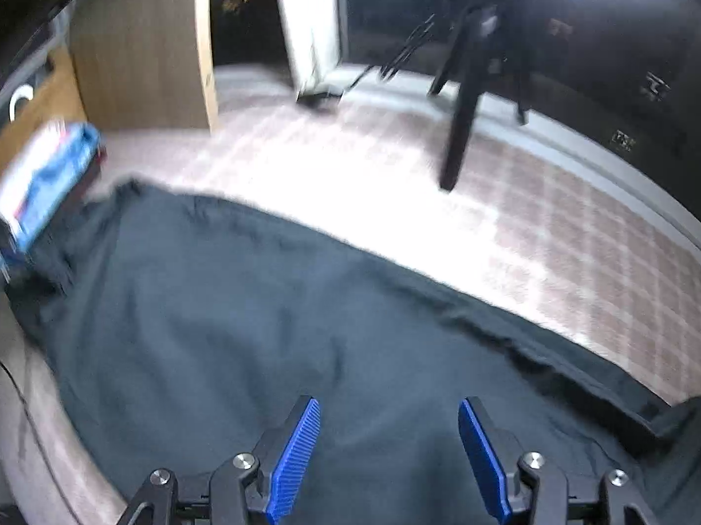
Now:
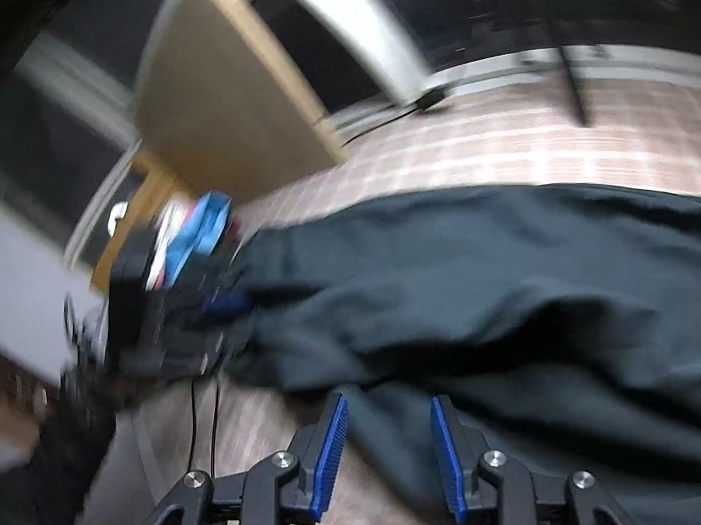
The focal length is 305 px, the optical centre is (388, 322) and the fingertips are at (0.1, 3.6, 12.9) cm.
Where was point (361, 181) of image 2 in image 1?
[214, 162]
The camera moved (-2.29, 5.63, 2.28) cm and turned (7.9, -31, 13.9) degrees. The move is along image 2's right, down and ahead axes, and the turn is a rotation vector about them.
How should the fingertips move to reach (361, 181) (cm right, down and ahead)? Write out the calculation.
Same point in image 1: (214, 162)
Lens distortion: too large to triangulate
Depth by eye ≈ 29.8 cm
Right of the camera ≈ -2.8 cm
Down from the camera ≈ -14.9 cm
Offset = (right, down, depth) − fingertips = (-2.8, -14.9, 29.8) − (0.1, 3.6, 12.9) = (-2.9, -18.5, 16.9) cm
Would closing now pinch that exact spot? no
